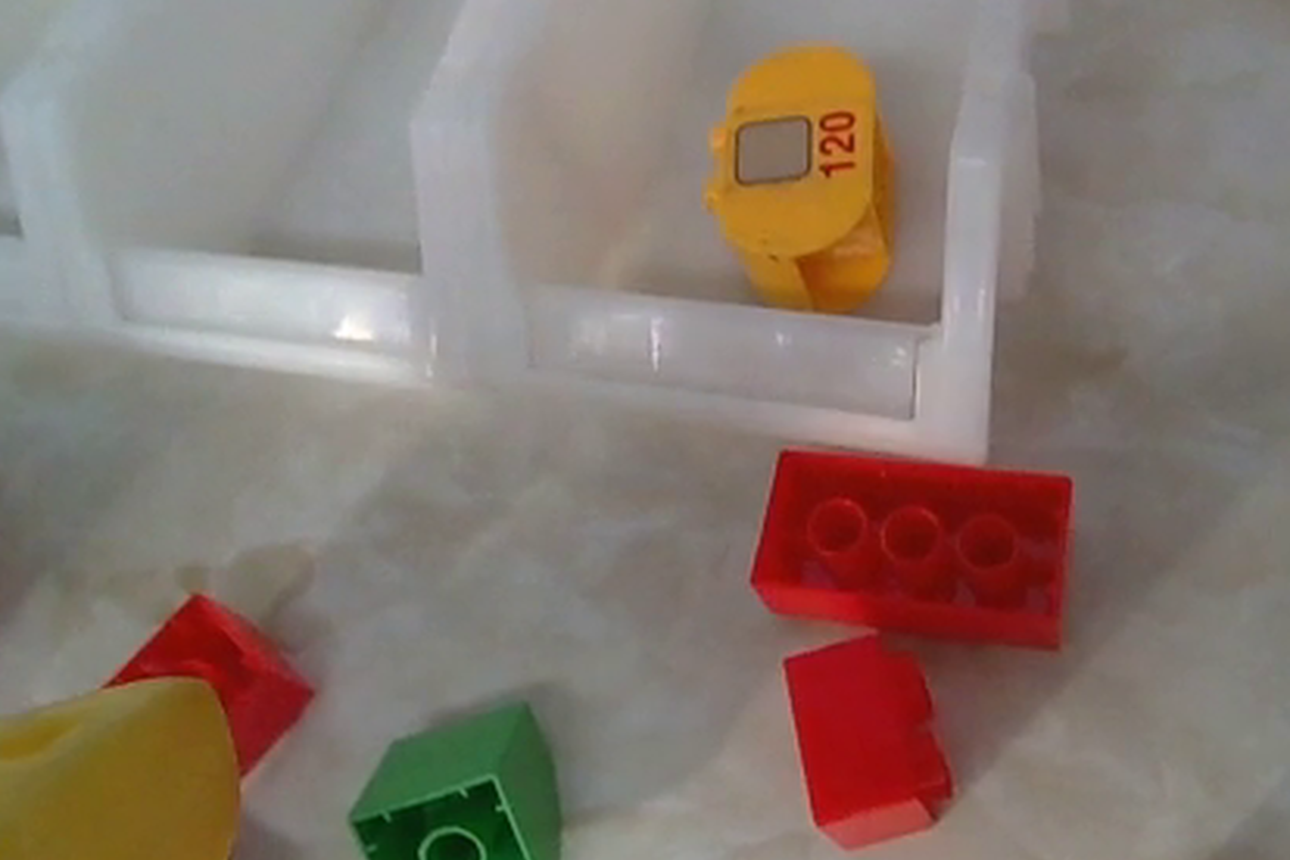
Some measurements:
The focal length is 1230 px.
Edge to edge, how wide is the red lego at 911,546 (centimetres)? Roughly 3 cm.
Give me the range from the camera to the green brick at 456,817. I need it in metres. Around 0.24 m.
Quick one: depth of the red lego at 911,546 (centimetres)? Approximately 26 cm.
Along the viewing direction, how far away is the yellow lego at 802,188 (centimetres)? About 29 cm.
